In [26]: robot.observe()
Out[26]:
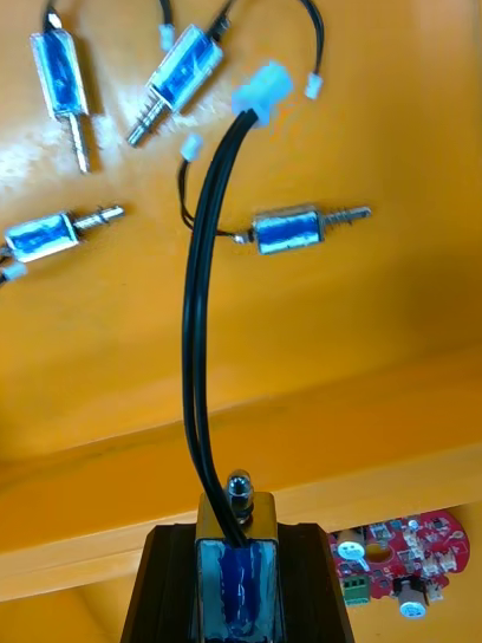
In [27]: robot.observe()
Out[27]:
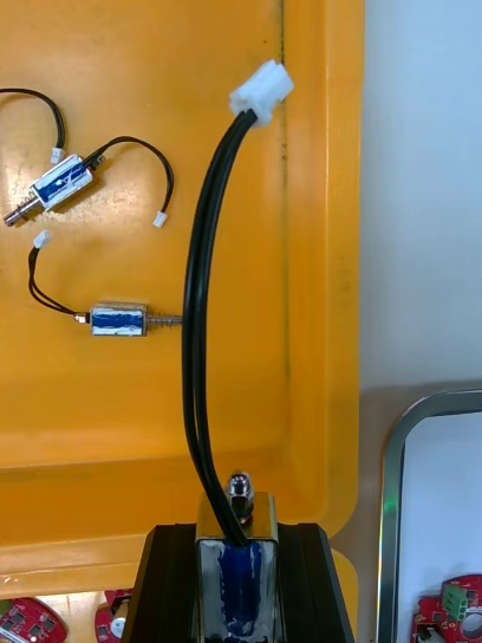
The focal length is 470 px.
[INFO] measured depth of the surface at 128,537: 22.2 centimetres
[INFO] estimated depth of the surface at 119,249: 25.6 centimetres
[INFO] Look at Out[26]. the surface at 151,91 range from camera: 19.5 centimetres
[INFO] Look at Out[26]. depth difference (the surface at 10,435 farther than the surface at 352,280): 4.0 centimetres
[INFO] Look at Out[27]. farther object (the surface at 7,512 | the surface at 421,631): the surface at 421,631
